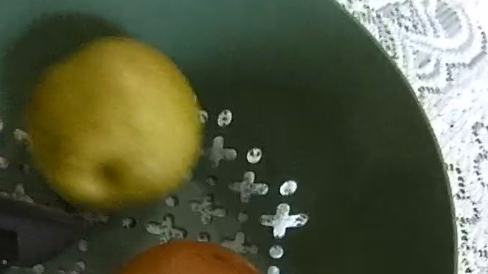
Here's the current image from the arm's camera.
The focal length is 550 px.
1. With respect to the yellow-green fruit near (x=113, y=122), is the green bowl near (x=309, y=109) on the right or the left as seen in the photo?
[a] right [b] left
[a]
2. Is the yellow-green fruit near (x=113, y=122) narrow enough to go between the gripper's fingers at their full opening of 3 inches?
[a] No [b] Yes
[b]
